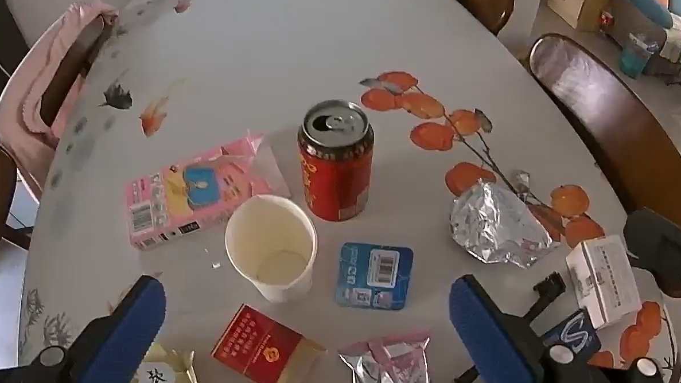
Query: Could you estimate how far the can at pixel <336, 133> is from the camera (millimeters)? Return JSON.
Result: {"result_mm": 278}
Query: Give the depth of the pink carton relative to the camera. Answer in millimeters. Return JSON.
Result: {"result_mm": 359}
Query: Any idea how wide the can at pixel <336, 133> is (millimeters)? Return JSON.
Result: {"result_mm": 57}
